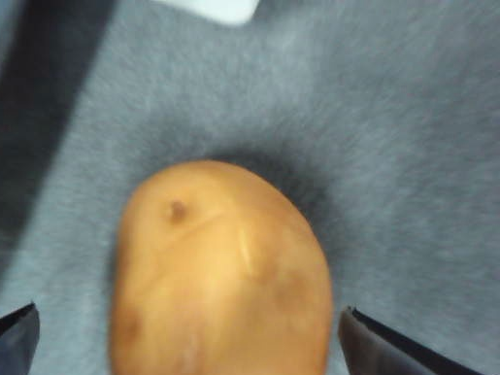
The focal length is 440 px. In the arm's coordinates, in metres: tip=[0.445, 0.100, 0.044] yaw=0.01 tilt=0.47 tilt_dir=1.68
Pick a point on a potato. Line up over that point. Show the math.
Potato: at (222, 303)
Spot straight below the gripper: (196, 316)
Gap right in the image ≈ 0.008 m
Gap up in the image ≈ 0.006 m
Image right, in the arm's axes = (cos(yaw), sin(yaw)) = (cos(0.01), sin(0.01)) = (1.000, 0.010)
Image up, in the arm's axes = (-sin(yaw), cos(yaw)) = (-0.010, 1.000)
Move = gap right × image right + gap up × image up = 0.008 × (1.000, 0.010) + 0.006 × (-0.010, 1.000) = (0.008, 0.006) m
New position = tip + move = (0.445, 0.100) + (0.008, 0.006) = (0.453, 0.106) m
Distance to move = √(0.008² + 0.006²) = 0.010 m
Lined up to begin with (within 0.02 m)? 0.010 < 0.02, so yes
